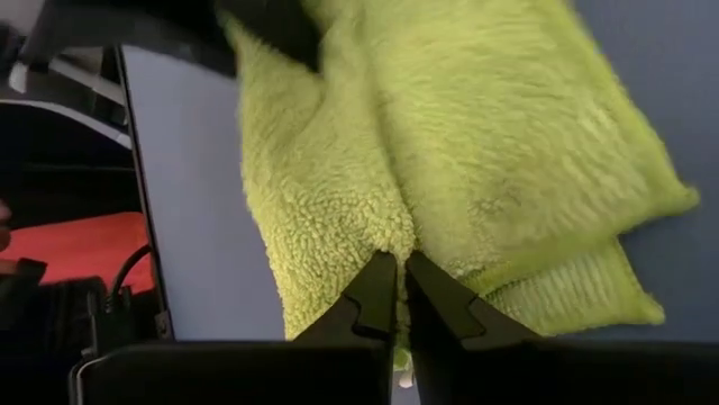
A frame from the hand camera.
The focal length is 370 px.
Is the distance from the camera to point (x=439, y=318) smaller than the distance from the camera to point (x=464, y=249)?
Yes
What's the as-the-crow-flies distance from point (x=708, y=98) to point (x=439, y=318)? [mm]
80
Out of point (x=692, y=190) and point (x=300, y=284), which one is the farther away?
point (x=300, y=284)
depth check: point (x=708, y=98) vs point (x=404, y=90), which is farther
point (x=404, y=90)
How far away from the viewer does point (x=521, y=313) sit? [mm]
104
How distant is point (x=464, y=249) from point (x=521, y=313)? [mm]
24
